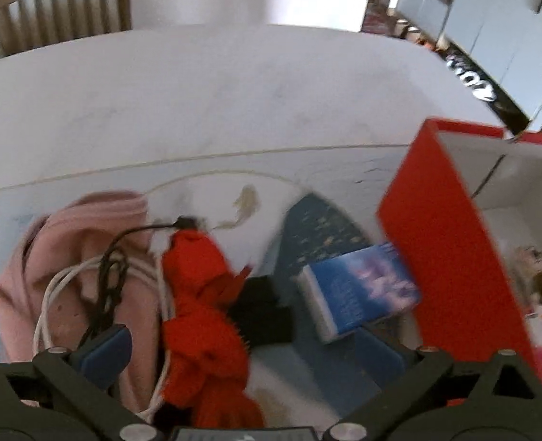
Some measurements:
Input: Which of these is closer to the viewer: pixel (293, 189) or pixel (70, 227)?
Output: pixel (70, 227)
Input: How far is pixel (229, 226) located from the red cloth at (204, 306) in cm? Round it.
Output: 9
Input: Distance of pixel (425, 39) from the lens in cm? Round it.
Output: 224
